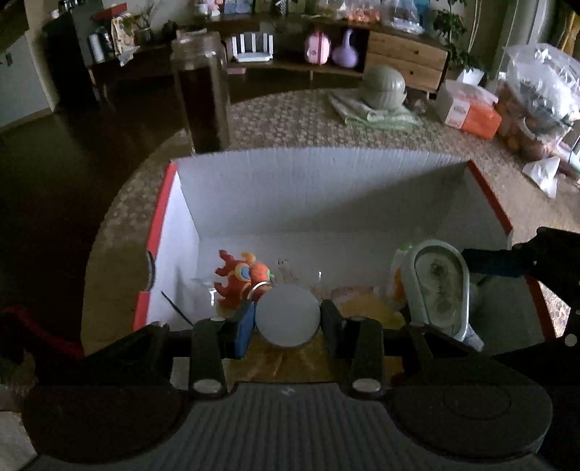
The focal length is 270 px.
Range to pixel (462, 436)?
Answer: 3.7 cm
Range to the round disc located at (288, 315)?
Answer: 13.8 cm
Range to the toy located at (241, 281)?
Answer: 17.8 cm
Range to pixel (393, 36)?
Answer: 111.7 cm
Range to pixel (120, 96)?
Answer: 162.4 cm
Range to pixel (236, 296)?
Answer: 17.8 cm
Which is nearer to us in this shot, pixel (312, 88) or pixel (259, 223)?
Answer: Pixel (259, 223)
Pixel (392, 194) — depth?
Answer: 24.9 cm
